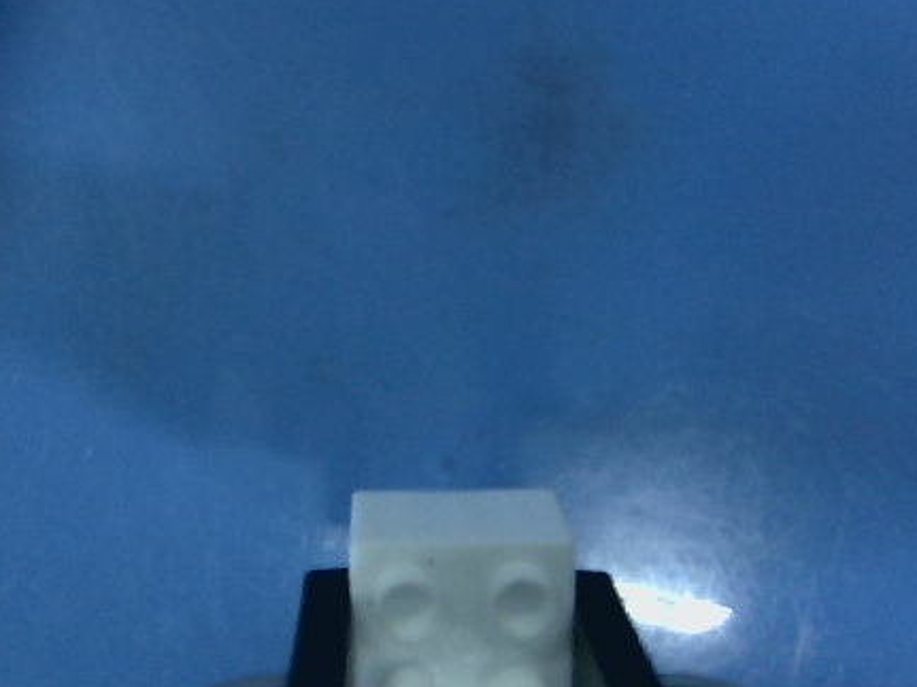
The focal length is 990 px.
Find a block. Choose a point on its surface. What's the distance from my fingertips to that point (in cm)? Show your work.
Where the fingertips would meet: pixel (467, 621), depth: about 16.0 cm
Block: pixel (458, 573), depth: about 13.7 cm
Ahead = object depth - fingertip depth = 13.7 - 16.0 = -2.3 cm
Right of the fingertips: about -0.3 cm
Down from the fingertips: about -1.5 cm
Total distance = sqrt(ahead^2 + right^2 + down^2) = sqrt((-2.3)^2 + (-0.3)^2 + (-1.5)^2) = 2.8 cm
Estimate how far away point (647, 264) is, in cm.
18.4
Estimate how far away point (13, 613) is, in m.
0.194
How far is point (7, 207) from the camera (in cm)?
18.5
